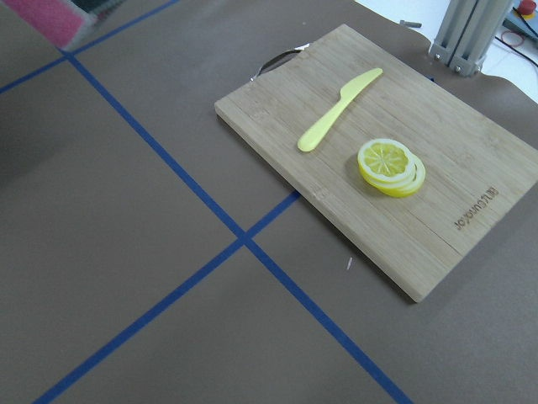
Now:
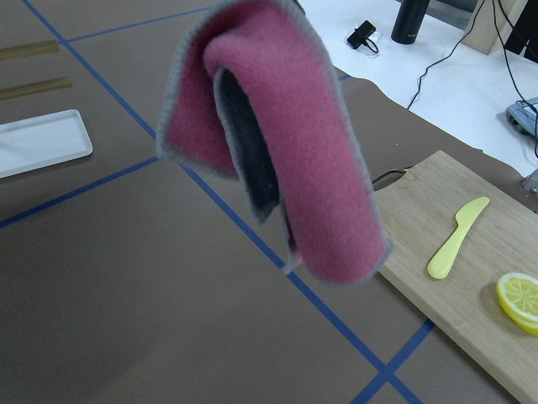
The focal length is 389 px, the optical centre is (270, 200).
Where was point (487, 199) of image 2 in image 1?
[380, 70]
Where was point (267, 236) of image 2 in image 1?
[152, 127]
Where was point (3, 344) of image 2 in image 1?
out of view
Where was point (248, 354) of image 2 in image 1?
[119, 231]
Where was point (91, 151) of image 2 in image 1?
out of view
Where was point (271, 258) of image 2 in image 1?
[153, 148]
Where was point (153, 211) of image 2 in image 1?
[45, 114]
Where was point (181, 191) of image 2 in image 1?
[73, 93]
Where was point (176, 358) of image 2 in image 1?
[56, 238]
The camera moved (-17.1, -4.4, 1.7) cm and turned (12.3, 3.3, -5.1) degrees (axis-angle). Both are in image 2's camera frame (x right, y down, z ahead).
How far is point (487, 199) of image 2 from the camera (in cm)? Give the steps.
Match in image 1: (380, 70)
Lens distortion: small
With the camera's turn undone = (380, 70) rotated by (-12.3, -3.3, 5.1) degrees = (359, 168)
Shift in x = 359 - 487 = -128 px
Pixels from centre = 359 - 270 = 89 px
Depth = (focal length * move right - pixels from centre * move ahead) / shift = (389 * (-17.1) - 89 * 1.7) / (-128) = (-6651.9 - 151.3) / (-128) = -6803.2 / (-128) = 53.1 cm
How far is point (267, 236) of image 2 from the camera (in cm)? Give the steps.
Match in image 1: (152, 127)
Lens distortion: small
With the camera's turn undone = (152, 127) rotated by (-12.3, -3.3, 5.1) degrees = (133, 200)
Shift in x = 133 - 267 = -134 px
Pixels from centre = 133 - 270 = -137 px
Depth = (focal length * move right - pixels from centre * move ahead) / shift = (389 * (-17.1) - (-137) * 1.7) / (-134) = (-6651.9 - (-232.9)) / (-134) = -6419 / (-134) = 47.9 cm
